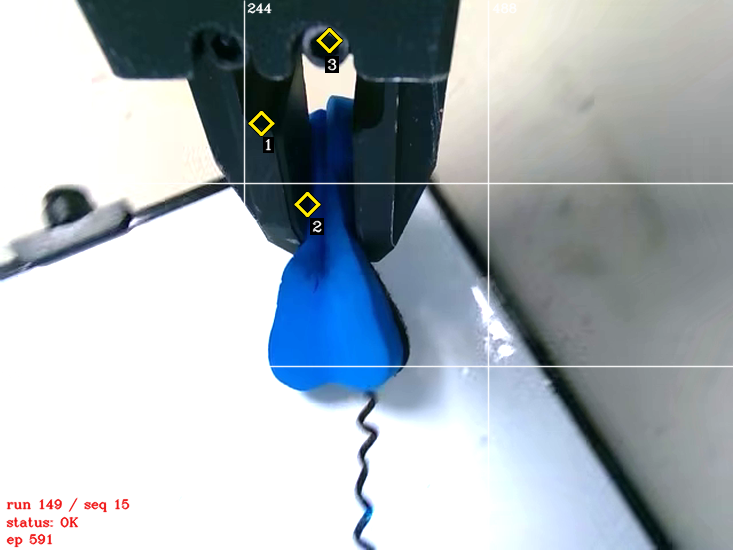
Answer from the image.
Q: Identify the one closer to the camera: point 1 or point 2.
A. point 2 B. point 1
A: B
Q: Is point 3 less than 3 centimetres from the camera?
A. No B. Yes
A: A
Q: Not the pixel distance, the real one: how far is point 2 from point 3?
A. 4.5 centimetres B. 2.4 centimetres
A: A
